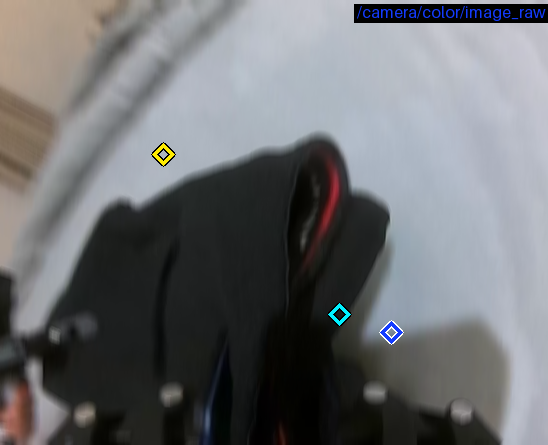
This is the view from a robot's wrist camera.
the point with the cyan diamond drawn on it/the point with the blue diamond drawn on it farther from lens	The point with the blue diamond drawn on it
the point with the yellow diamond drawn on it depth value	406 mm
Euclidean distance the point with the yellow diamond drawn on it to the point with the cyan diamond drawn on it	374 mm
